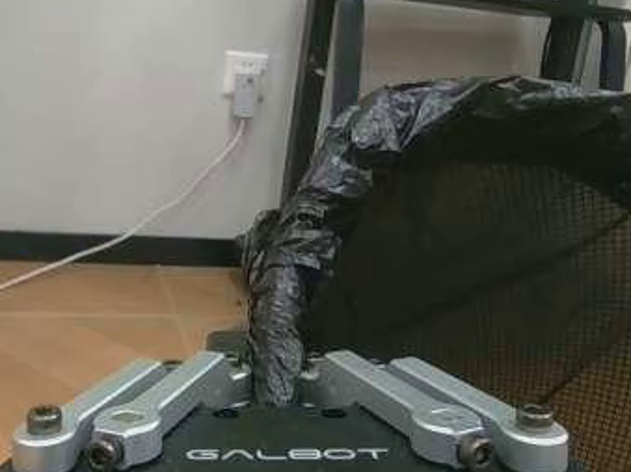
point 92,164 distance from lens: 1.351 m.
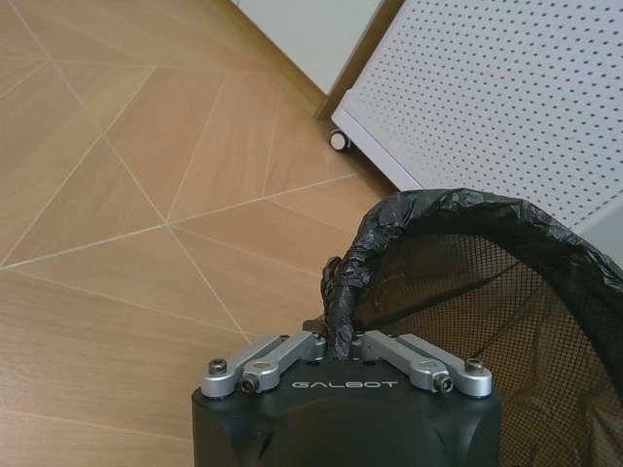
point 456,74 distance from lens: 0.732 m.
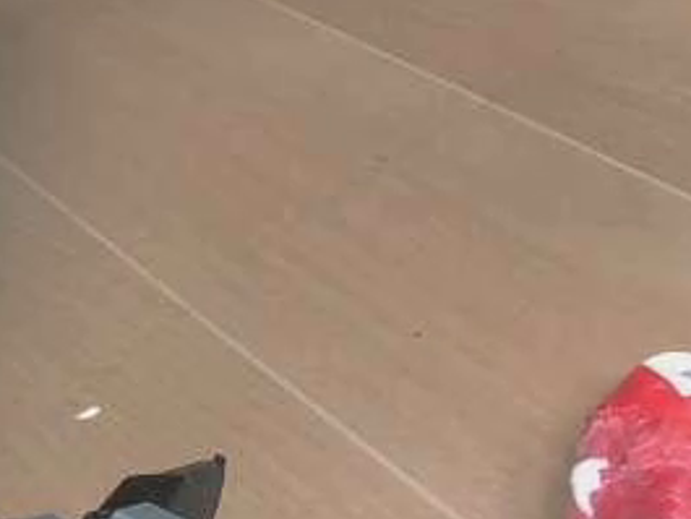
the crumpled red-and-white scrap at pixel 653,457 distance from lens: 0.254 m.
